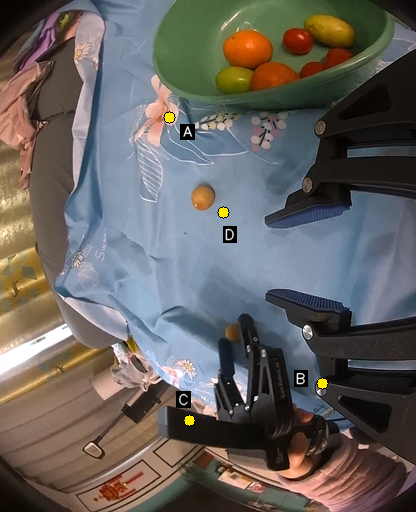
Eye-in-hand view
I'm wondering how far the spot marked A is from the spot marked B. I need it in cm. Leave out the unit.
25.3
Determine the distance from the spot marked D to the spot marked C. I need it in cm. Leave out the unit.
20.1
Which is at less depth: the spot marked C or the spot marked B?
spot marked B
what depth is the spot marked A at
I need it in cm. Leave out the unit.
17.3
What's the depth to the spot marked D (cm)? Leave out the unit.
21.5
